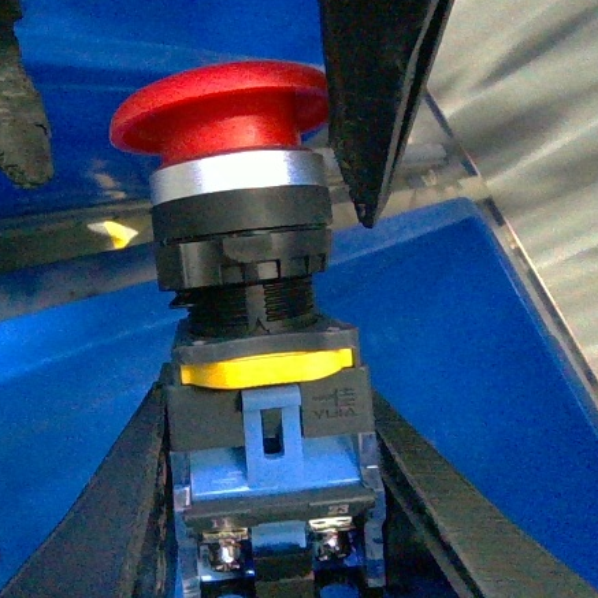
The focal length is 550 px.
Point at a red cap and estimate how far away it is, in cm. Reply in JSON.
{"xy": [223, 108], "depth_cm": 8.0}
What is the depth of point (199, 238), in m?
0.080
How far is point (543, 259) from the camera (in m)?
0.726
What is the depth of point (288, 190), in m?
0.078
